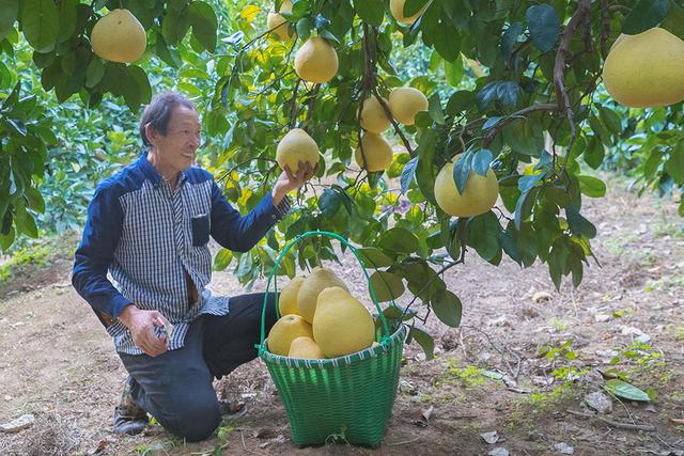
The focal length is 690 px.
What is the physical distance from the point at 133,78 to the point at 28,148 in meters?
0.44

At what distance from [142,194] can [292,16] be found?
0.81 metres

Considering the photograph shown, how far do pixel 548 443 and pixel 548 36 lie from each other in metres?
1.26

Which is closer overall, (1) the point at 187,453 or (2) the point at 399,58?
(1) the point at 187,453

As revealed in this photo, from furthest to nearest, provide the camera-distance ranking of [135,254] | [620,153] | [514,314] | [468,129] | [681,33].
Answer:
[620,153] → [514,314] → [135,254] → [468,129] → [681,33]

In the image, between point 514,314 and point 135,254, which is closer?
point 135,254

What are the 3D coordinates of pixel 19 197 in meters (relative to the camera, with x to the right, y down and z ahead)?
(-0.95, -0.09, 2.03)

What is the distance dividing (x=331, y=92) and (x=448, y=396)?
1.21 m

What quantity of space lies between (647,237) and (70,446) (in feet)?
13.3

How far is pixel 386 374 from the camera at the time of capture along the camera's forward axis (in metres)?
1.91

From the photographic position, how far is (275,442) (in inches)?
80.4

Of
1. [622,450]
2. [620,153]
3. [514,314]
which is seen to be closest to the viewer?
[622,450]

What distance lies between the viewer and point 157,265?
2359 mm

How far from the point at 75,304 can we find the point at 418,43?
4825mm

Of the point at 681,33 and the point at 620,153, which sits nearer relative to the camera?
the point at 681,33

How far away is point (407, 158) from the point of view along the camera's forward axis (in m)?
2.60

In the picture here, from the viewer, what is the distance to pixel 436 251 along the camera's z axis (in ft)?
10.5

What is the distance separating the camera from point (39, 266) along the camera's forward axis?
16.4 feet

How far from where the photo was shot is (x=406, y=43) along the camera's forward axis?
1.93 m

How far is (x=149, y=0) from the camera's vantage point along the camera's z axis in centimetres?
171

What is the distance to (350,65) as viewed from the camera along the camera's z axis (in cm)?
243

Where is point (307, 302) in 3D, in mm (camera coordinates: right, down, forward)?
(-102, 219, 2018)

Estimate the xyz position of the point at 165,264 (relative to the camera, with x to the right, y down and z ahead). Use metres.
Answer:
(-0.61, 0.12, 2.37)
